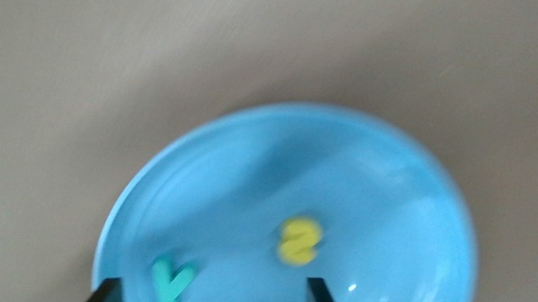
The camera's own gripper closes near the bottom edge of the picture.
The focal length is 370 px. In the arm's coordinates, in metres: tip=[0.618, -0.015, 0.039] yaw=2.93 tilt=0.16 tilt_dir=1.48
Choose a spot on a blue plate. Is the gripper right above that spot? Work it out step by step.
Blue plate: at (206, 208)
Going straight down, the gripper lands at: (217, 244)
Offset right in the picture ≈ -0.006 m
Offset up in the picture ≈ 0.021 m
Picture right, in the arm's axes = (cos(yaw), sin(yaw)) = (cos(2.93), sin(2.93)) = (-0.978, 0.210)
Picture up, in the arm's axes = (-sin(yaw), cos(yaw)) = (-0.210, -0.978)
Move = offset right * picture right + offset up * picture up = -0.006 * (-0.978, 0.210) + 0.021 * (-0.210, -0.978) = (0.001, -0.022) m
Target = tip + move = (0.618, -0.015) + (0.001, -0.022) = (0.619, -0.037) m
Distance to move = sqrt(0.001^2 + (-0.022)^2) = 0.022 m
Lined up (within 0.02 m)? 0.022 >= 0.02, so no
